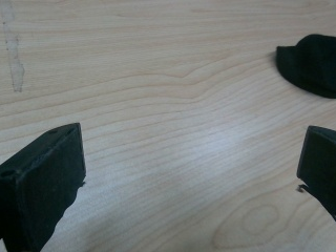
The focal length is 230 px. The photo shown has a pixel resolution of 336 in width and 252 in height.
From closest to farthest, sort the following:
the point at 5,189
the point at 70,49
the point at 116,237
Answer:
the point at 5,189, the point at 116,237, the point at 70,49

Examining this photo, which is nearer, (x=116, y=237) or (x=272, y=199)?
(x=116, y=237)

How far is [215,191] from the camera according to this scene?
0.133m

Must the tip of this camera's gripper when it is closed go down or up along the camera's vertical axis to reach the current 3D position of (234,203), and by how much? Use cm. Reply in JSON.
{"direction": "down", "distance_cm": 3.7}

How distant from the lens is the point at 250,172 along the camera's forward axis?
0.144m

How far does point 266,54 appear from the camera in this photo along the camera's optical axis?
0.236 m

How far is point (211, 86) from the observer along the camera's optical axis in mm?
191

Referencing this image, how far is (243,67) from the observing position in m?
0.215

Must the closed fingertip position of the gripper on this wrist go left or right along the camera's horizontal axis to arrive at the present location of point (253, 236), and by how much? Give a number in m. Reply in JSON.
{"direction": "right", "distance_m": 0.035}

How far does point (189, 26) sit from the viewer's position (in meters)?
0.249

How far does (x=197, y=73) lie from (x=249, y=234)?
0.132 meters

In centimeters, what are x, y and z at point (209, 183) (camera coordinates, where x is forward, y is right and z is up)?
(13.5, 2.5, -3.4)

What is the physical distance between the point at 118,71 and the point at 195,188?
0.113 metres

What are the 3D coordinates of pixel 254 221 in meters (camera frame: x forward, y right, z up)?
(0.124, 0.048, -0.053)

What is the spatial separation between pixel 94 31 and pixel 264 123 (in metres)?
0.176

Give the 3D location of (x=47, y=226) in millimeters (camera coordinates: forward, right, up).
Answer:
(68, -36, -30)

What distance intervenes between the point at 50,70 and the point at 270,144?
17.3 centimetres

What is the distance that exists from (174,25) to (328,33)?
204mm

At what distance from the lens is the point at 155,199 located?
0.125 meters

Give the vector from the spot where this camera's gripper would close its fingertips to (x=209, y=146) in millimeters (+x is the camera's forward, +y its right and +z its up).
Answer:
(39, 17, -6)

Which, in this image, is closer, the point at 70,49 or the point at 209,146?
the point at 209,146

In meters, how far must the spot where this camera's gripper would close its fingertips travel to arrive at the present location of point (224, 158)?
0.045

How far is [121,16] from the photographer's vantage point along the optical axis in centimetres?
24.4

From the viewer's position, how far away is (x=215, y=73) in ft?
0.666

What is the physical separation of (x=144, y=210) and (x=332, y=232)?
0.106 m

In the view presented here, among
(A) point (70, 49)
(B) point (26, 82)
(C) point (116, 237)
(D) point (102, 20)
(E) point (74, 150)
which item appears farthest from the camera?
(D) point (102, 20)

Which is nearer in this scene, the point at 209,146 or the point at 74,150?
the point at 74,150
